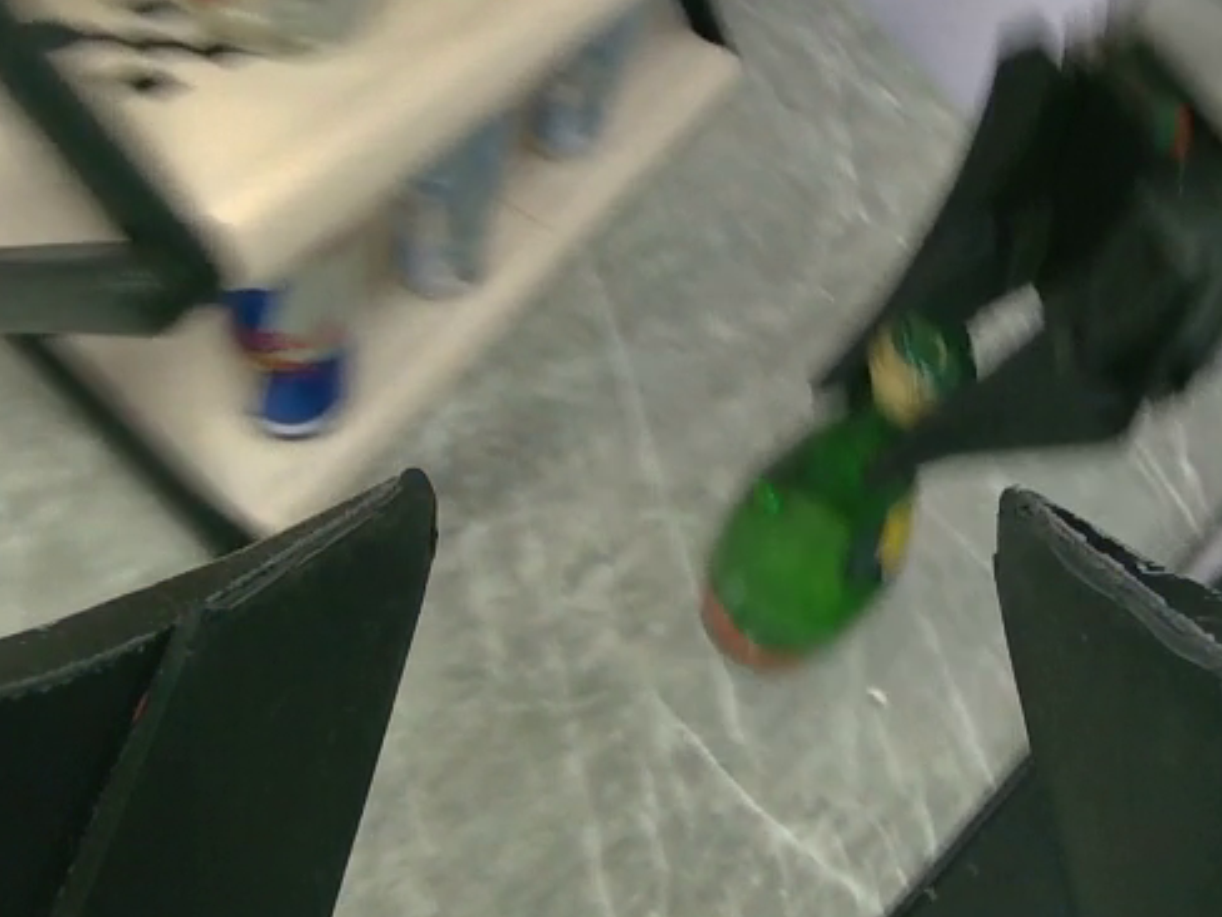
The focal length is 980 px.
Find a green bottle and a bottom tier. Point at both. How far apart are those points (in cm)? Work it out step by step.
Green bottle: pixel (812, 544), depth ~ 32.4 cm
Bottom tier: pixel (184, 384), depth ~ 43.9 cm
Offset in the image plane ~ 28.1 cm
Depth offset = 43.9 - 32.4 = 11.5 cm
Distance = sqrt(offset in the image plane**2 + depth offset**2) = sqrt(28.1**2 + 11.5**2) = 30.4 cm
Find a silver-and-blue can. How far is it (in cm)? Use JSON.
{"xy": [572, 108], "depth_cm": 56.5}
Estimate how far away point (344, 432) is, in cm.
45.4
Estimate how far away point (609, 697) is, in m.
0.460
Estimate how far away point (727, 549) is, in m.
0.355
